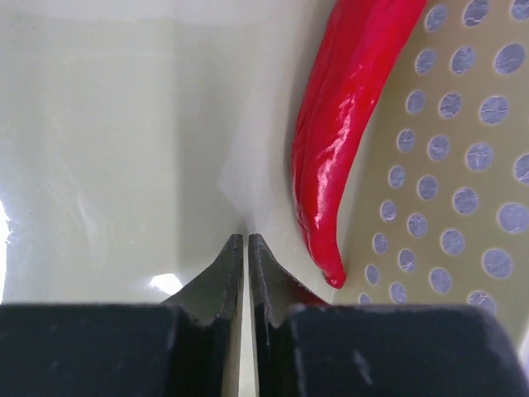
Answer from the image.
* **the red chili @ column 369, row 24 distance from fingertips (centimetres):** 9.0
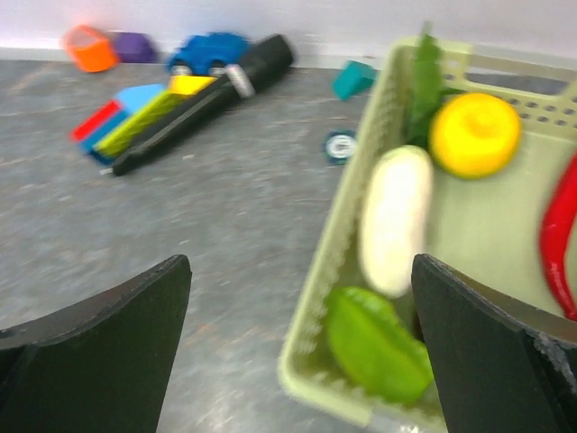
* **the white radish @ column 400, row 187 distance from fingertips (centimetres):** 18.6
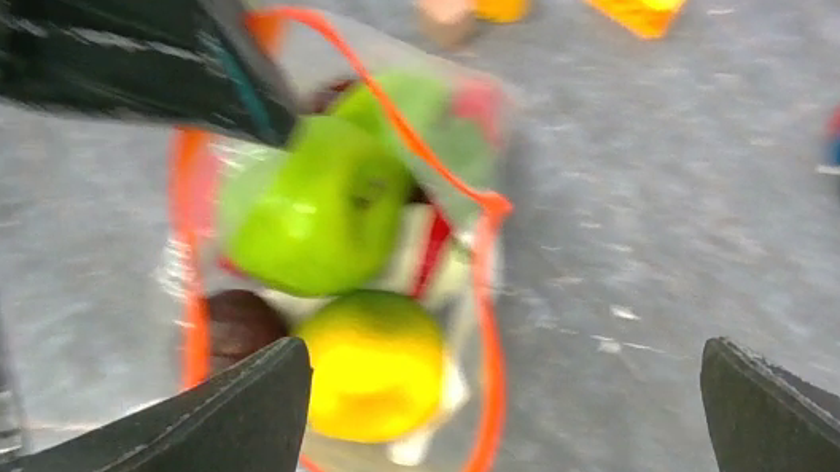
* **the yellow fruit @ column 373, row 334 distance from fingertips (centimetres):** 16.1
